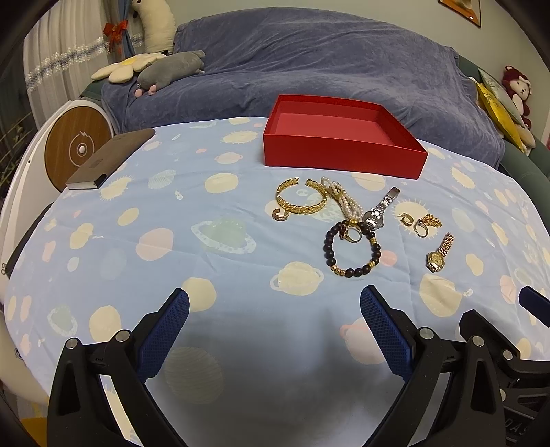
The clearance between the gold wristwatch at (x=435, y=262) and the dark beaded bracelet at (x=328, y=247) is 5.9 cm.
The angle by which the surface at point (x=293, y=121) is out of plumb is 87°.
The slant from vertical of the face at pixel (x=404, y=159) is 2°.
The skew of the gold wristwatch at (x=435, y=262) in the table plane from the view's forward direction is 62°.
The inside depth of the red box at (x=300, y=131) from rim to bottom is 4.8 cm.
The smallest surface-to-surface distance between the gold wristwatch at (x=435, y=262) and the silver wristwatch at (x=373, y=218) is 6.2 cm.
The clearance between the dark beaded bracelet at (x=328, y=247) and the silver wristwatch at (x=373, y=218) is 1.6 cm.
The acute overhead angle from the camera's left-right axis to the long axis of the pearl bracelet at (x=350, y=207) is 70°.
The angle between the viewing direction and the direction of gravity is 42°.
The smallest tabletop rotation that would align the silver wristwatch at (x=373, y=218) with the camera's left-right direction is 38°.
